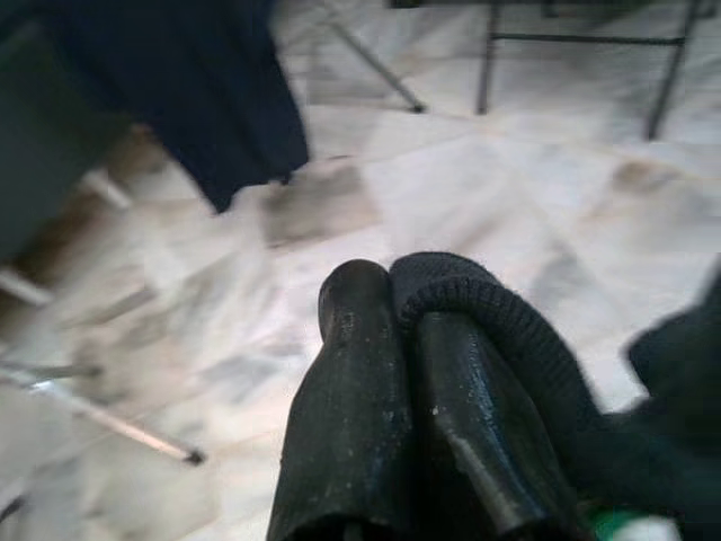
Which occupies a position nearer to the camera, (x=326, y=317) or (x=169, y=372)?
(x=326, y=317)

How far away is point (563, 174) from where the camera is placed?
98.1 centimetres

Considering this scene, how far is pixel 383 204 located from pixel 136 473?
0.788 meters

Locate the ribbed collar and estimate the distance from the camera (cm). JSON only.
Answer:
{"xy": [496, 328], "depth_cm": 7.1}

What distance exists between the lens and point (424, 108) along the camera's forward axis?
3.995 ft

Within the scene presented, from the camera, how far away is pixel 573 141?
3.326 feet

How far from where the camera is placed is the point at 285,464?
0.204 ft

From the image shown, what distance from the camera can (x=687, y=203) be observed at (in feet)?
2.889

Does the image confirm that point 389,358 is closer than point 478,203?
Yes

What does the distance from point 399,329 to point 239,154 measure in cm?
100.3

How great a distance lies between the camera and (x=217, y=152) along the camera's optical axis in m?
0.987

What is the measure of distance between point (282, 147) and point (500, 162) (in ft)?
1.629

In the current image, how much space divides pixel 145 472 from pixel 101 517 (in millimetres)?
114

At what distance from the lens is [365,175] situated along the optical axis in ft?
3.792

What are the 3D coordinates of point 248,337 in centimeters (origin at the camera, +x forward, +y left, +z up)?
(101.7, 25.2, -14.5)

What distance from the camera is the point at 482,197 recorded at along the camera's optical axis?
1.008 m

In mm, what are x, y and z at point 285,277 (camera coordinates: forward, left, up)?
(1068, 177, -12)
